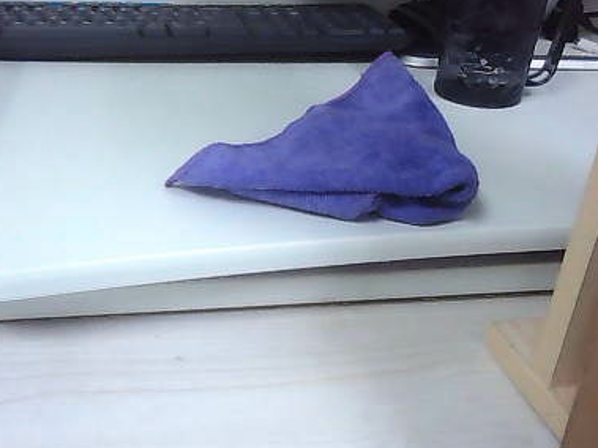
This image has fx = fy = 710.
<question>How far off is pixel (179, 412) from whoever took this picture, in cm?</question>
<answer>around 33.5 cm</answer>
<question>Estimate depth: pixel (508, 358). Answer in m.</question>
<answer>around 0.380 m</answer>
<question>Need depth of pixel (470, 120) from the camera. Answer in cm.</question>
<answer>around 55.5 cm</answer>
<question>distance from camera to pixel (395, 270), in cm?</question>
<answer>around 40.9 cm</answer>
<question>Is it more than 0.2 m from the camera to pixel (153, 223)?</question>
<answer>yes</answer>
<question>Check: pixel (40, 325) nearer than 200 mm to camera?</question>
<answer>no</answer>
